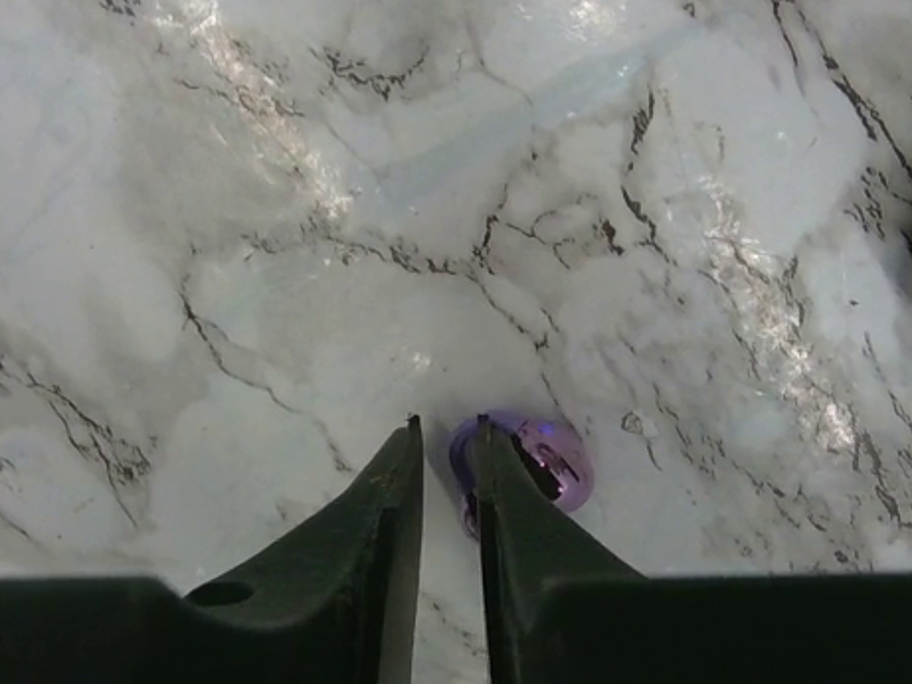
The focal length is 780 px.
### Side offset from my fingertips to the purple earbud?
2.0 centimeters to the right

